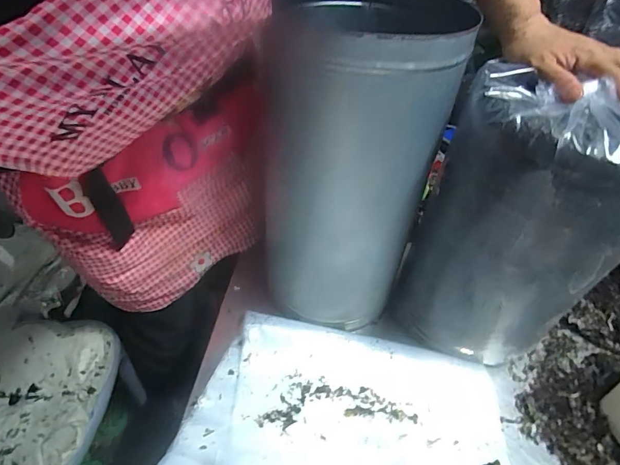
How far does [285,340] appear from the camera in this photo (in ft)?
1.918

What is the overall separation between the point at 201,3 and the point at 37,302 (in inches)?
47.86

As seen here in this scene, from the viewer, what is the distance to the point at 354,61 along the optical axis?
333 mm

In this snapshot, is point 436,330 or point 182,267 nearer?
point 436,330

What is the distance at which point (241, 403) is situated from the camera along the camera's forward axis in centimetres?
53.7

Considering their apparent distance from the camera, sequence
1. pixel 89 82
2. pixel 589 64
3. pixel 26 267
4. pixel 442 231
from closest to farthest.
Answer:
pixel 89 82, pixel 589 64, pixel 442 231, pixel 26 267

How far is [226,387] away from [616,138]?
51.6 cm

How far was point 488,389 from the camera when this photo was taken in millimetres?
574

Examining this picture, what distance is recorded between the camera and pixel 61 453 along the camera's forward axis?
1.898 feet

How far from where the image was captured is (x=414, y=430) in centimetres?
53.0

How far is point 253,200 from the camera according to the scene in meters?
0.693

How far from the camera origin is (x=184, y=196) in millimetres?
565

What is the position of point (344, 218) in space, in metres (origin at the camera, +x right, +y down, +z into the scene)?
(0.043, -0.018, 0.493)

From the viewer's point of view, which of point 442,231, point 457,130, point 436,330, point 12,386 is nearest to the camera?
point 457,130

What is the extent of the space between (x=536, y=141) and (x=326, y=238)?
265 millimetres

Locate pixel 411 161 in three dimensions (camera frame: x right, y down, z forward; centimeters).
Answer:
(11.0, -7.7, 42.5)

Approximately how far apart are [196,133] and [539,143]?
1.237ft

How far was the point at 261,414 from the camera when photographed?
528 millimetres

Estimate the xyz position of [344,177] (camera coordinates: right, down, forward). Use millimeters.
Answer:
(41, -66, 473)

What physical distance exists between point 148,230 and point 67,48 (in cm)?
41.4

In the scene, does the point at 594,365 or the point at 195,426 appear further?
the point at 594,365

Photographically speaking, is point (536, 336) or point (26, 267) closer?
point (536, 336)

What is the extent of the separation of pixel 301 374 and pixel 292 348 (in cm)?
3.7
